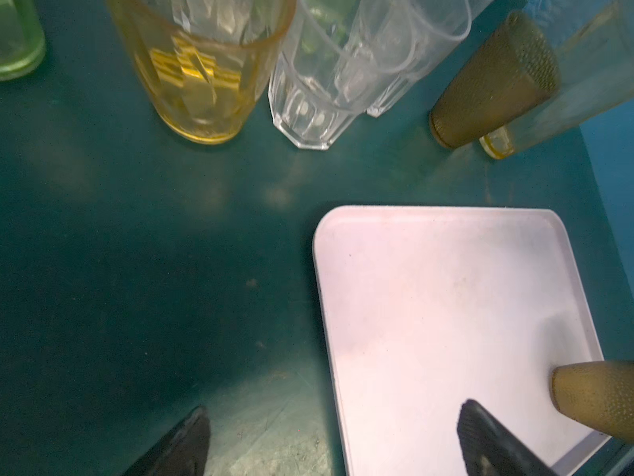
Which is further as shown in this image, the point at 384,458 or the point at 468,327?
the point at 468,327

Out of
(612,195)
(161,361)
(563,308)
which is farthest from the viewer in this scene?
(612,195)

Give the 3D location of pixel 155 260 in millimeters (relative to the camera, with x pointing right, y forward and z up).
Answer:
(-95, 165, -13)

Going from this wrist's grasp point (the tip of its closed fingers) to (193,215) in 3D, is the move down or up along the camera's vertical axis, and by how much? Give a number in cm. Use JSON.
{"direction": "up", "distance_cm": 6.9}

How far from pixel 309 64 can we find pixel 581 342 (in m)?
0.456

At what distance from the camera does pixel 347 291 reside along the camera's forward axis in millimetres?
208

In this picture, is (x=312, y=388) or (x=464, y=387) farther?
(x=464, y=387)

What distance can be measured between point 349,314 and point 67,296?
6.61 inches

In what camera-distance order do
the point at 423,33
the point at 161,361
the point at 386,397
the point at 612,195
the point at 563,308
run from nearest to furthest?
the point at 161,361 < the point at 423,33 < the point at 386,397 < the point at 563,308 < the point at 612,195

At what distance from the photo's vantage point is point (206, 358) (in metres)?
0.161

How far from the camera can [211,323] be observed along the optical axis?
16.7cm

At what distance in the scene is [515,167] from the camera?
1.157ft

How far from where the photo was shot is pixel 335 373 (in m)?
0.184

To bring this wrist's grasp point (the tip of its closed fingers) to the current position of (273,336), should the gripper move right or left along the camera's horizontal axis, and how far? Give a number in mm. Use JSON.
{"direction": "left", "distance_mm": 35}

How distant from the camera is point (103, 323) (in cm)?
14.8

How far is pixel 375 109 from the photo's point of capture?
257 millimetres

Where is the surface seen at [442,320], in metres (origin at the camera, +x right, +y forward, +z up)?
(0.119, 0.240, -0.073)

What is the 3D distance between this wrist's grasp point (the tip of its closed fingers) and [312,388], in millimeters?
98

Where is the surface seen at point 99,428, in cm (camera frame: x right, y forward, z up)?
(-11.0, 13.6, -9.0)

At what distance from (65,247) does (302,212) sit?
0.139 metres

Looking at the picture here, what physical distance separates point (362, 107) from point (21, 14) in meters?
0.181

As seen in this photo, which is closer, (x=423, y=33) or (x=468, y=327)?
(x=423, y=33)

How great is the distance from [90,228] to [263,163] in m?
0.110

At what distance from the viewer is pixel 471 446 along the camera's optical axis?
3.00 inches

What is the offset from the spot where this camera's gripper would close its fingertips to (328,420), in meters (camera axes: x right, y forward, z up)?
(0.002, 0.087, -0.063)

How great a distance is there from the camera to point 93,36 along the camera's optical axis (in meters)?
0.183

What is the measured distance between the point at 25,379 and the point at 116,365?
0.114 feet
